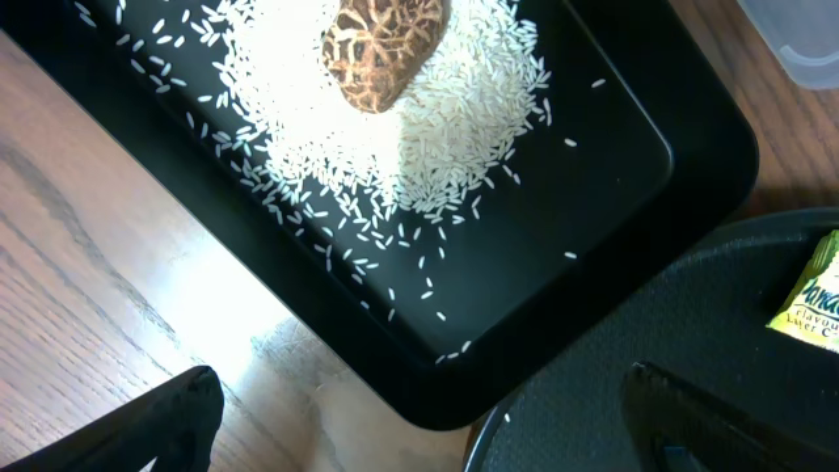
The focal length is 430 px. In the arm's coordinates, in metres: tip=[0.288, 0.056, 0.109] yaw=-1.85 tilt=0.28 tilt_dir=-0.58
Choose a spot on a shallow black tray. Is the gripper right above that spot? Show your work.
Shallow black tray: at (629, 131)
Going straight down, the gripper lands at: (400, 259)
Offset right in the picture ≈ 0.111 m
Offset up in the picture ≈ 0.064 m
Picture right, in the arm's axes = (cos(yaw), sin(yaw)) = (cos(-1.85), sin(-1.85)) = (-0.276, -0.961)
Picture up, in the arm's axes = (-sin(yaw), cos(yaw)) = (0.961, -0.276)
Move = offset right · picture right + offset up · picture up = 0.111 · (-0.276, -0.961) + 0.064 · (0.961, -0.276) = (0.031, -0.124) m
Goal = tip + move = (0.288, 0.056) + (0.031, -0.124) = (0.319, -0.068) m
Length of the move = √(0.031² + (-0.124)²) = 0.128 m
Lined up (within 0.02 m)? 0.128 ≥ 0.02, so no
